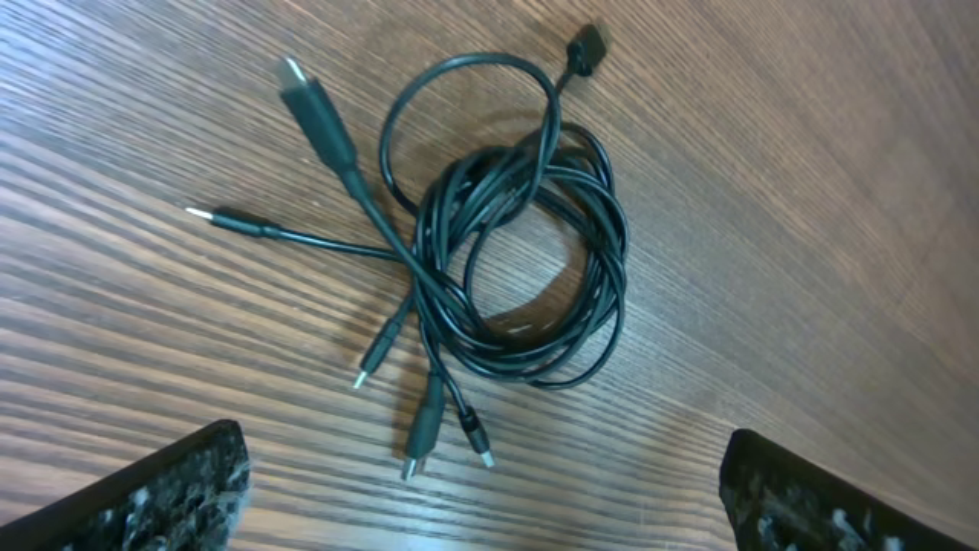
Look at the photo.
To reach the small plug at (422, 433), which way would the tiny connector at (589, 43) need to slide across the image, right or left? Left.
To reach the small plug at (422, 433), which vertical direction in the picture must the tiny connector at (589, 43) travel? Down.
